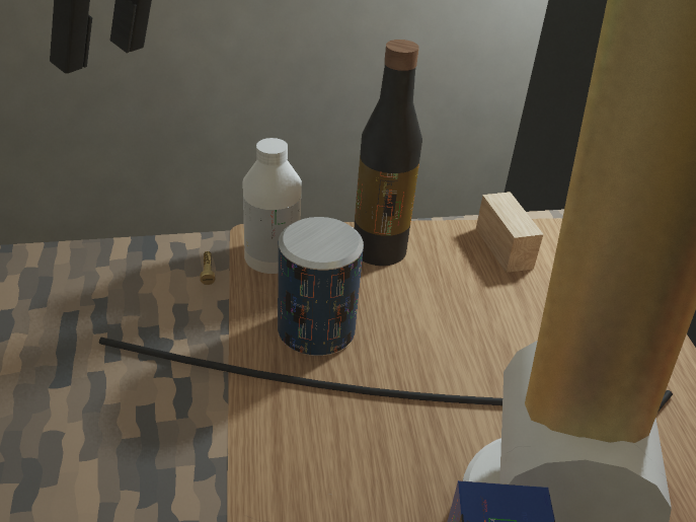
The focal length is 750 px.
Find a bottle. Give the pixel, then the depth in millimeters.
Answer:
[389,161], 724 millimeters

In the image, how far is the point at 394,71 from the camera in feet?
2.250

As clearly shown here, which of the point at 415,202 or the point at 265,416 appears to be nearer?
the point at 265,416

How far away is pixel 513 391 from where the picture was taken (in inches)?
20.14

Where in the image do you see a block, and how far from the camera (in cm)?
(509, 232), 79.0 cm

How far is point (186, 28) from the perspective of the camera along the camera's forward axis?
910mm

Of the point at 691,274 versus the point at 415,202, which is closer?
the point at 691,274

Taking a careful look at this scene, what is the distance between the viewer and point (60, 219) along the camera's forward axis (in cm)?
103.8

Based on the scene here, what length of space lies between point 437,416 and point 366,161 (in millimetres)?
256

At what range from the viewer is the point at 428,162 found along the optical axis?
1.100 m

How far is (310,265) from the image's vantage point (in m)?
0.624

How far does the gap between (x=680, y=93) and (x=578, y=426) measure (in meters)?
0.208

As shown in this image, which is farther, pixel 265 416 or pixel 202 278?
pixel 202 278

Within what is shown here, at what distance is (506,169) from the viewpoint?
1.136m

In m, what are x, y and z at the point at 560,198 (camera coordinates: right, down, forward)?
(0.762, -0.225, 2.715)

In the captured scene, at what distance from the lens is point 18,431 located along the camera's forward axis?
60.3 cm

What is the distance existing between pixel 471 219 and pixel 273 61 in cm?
32.4

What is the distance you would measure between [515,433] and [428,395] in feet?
0.590

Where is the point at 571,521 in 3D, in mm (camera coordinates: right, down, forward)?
(139, 161, 466)
